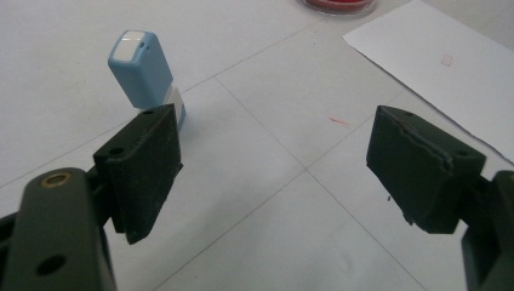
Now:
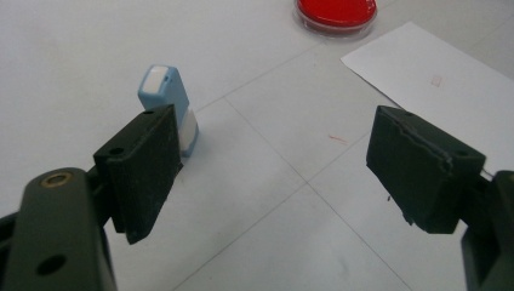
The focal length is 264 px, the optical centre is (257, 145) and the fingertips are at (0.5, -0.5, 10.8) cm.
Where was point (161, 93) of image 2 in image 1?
[136, 60]
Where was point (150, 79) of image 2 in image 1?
[123, 46]
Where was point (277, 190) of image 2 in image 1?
[272, 178]
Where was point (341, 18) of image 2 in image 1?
out of view
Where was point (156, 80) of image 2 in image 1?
[131, 47]
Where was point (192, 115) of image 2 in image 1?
[177, 93]
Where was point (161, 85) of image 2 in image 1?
[136, 52]
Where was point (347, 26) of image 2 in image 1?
[349, 1]
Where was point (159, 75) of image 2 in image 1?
[134, 42]
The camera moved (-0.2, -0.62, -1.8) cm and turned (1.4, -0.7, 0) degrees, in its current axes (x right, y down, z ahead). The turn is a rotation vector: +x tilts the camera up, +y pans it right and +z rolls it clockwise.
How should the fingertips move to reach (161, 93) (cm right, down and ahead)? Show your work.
In image 1: (136, 60)
Lens distortion: small
Corrected for the turn = (136, 60) rotated by (-1.4, 0.7, 0) degrees = (141, 68)
Disparity in y = 68 − 93 = -25 px
Pixels from centre = 68 − 145 = -77 px
Depth = (focal length × move down − pixels from centre × move ahead) ÷ disparity = (264 × (-0.62) − (-77) × (-1.8)) ÷ (-25) = (-163.68 − 138.6) ÷ (-25) = -302.28 ÷ (-25) = 12.1 cm
Right of the camera = (x − centre x) × depth ÷ focal length = (161 − 257) × 12.1 ÷ 264 = -4.4 cm
Down from the camera = (y − centre y) × depth ÷ focal length = (93 − 145) × 12.1 ÷ 264 = -2.4 cm
Offset = (right, down, depth) − fingertips = (-4.4, -2.4, 12.1) − (0.5, -0.5, 10.8) = (-4.9, -1.9, 1.3) cm
If I closed now, would that point be between the fingertips? no
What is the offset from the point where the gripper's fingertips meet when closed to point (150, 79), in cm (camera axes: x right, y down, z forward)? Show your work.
In image 1: (123, 46)
Lens distortion: small
Corrected for the turn = (123, 46) rotated by (-1.4, 0.7, 0) degrees = (128, 54)
Disparity in y = 54 − 79 = -25 px
Pixels from centre = 54 − 145 = -91 px
Depth = (focal length × move down − pixels from centre × move ahead) ÷ disparity = (264 × (-0.62) − (-91) × (-1.8)) ÷ (-25) = (-163.68 − 163.8) ÷ (-25) = -327.48 ÷ (-25) = 13.1 cm
Right of the camera = (x − centre x) × depth ÷ focal length = (150 − 257) × 13.1 ÷ 264 = -5.3 cm
Down from the camera = (y − centre y) × depth ÷ focal length = (79 − 145) × 13.1 ÷ 264 = -3.3 cm
Offset = (right, down, depth) − fingertips = (-5.3, -3.3, 13.1) − (0.5, -0.5, 10.8) = (-5.8, -2.8, 2.3) cm
If I closed now, would that point be between the fingertips? no
